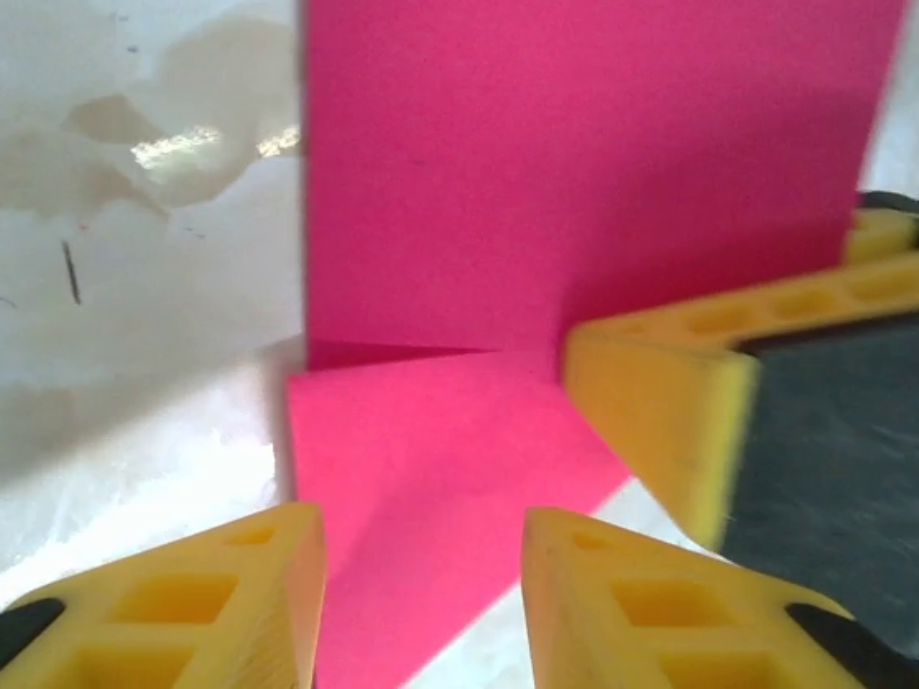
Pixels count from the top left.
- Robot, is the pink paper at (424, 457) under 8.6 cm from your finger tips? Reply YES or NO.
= YES.
